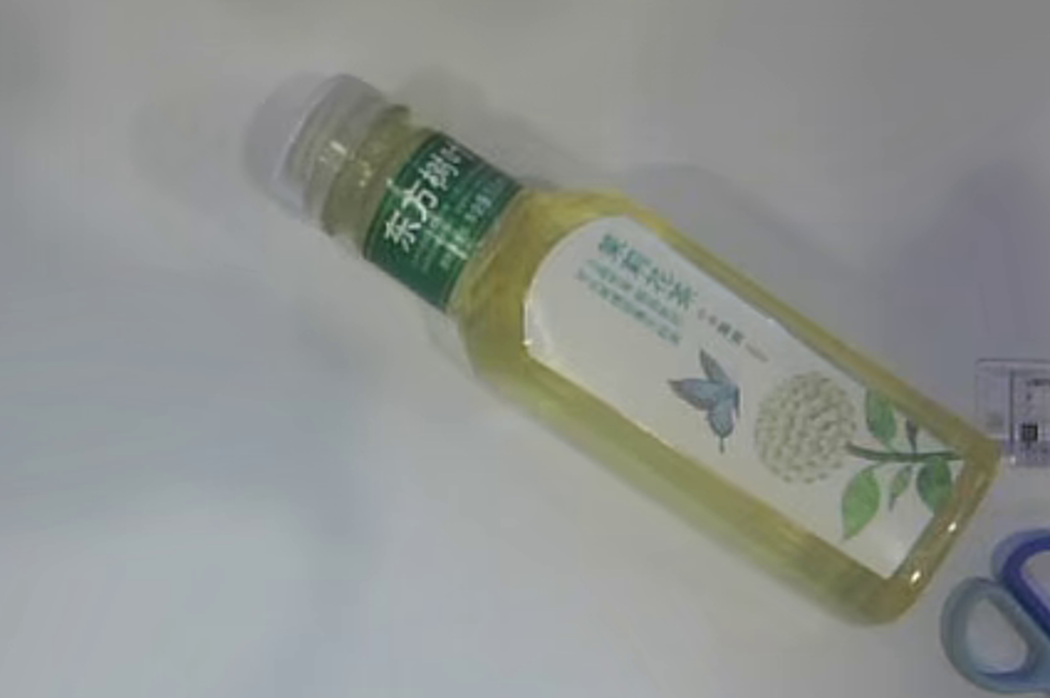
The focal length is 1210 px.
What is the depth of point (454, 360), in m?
0.368
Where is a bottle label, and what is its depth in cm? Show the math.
Pixel: (627, 318)
Edges: (545, 263), (935, 523)
Apparent size = sqrt((935 - 545)**2 + (523 - 263)**2) = 469 px
Physical size ~ 11.9 cm
Distance = focal length * physical size / apparent size = 1210 * 11.9 / 469 = 30.7 cm
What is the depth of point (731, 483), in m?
0.312
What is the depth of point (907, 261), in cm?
38.1
